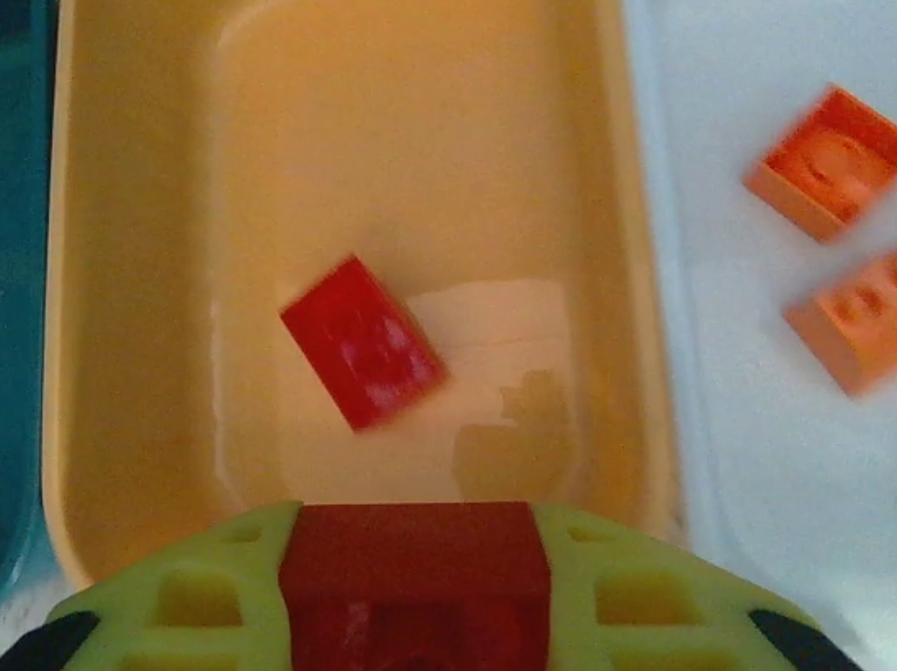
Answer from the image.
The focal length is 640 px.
The real width of the red lego seen at (366,350) is roughly 3.3cm.
Of the white tray seen at (758,4) and the orange container seen at (301,85), the shallower in depth is the white tray.
The red lego seen at (366,350) appears at a camera distance of 19.7cm.
Lengthwise, the red lego seen at (366,350) comes in at around 4.8cm.
As the crow flies, the orange container seen at (301,85) to the white tray seen at (758,4) is 16.0cm.
